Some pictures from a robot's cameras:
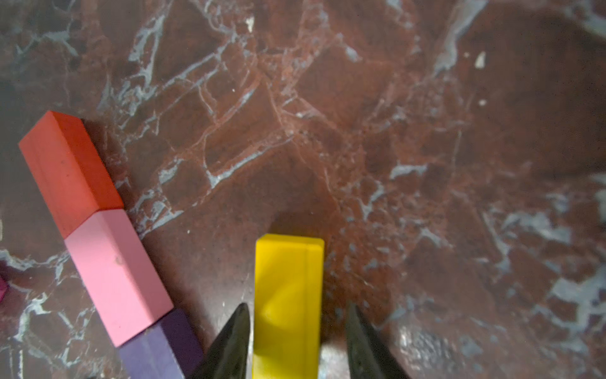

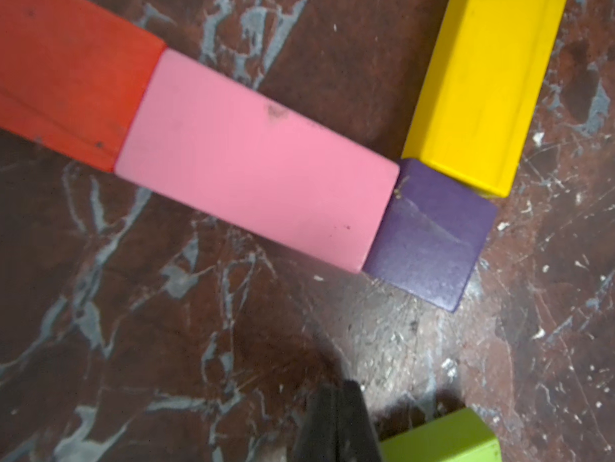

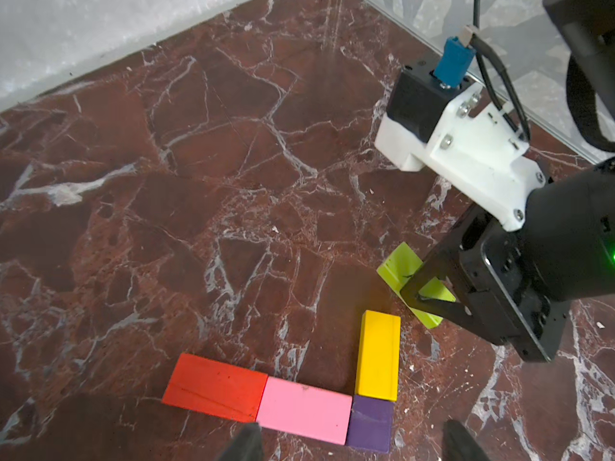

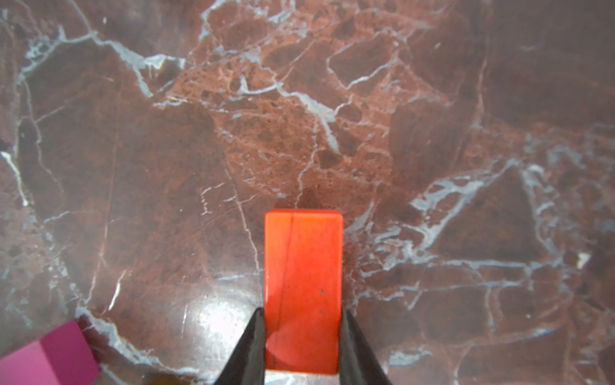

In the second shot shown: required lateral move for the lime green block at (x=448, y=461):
Right.
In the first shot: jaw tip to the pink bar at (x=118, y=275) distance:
0.091 m.
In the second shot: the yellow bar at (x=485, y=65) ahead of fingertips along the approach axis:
0.035 m.
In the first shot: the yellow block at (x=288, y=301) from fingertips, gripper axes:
Left 0.004 m / up 0.009 m / back 0.002 m.
